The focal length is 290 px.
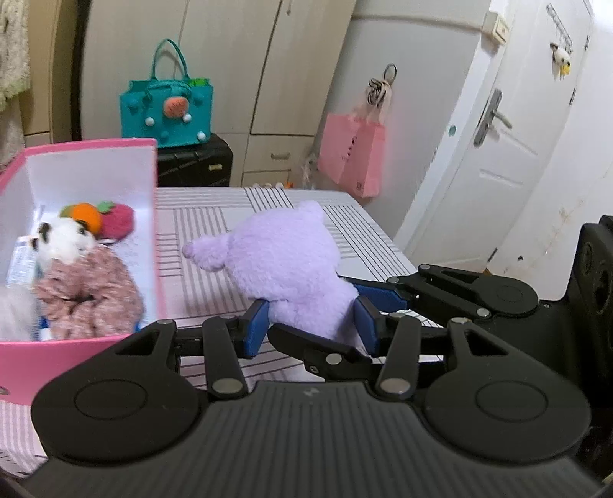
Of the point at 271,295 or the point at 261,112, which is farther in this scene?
the point at 261,112

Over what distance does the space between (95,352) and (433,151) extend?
2.987 feet

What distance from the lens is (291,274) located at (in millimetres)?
154

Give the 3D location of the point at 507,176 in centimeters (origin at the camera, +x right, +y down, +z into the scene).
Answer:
(88.0, -26.6, 102.7)

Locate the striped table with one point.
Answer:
(199, 230)

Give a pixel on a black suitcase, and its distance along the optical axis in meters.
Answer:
[195, 161], 0.857 meters

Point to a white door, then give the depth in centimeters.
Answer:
(510, 153), 93.9 centimeters

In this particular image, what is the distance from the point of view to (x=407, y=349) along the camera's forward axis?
77 millimetres

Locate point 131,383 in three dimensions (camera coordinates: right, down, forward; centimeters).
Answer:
(-4.3, 3.5, 5.2)

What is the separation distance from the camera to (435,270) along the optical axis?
179mm

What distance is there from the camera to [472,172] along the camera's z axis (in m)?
0.916

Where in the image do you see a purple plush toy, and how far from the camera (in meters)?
(291, 264), 0.157 meters

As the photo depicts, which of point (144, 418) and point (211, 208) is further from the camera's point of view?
point (211, 208)

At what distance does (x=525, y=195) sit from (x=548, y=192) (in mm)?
150

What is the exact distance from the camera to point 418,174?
0.860 meters

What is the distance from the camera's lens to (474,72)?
2.100 feet

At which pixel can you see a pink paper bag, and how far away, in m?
[354, 153], 1.008 m

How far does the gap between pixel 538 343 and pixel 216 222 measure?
0.388 m

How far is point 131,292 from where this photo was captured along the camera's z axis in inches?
8.31

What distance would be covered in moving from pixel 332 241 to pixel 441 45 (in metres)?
0.892

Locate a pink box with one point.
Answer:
(67, 359)

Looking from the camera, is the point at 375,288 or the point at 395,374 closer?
the point at 395,374

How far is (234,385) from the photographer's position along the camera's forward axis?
5.8cm
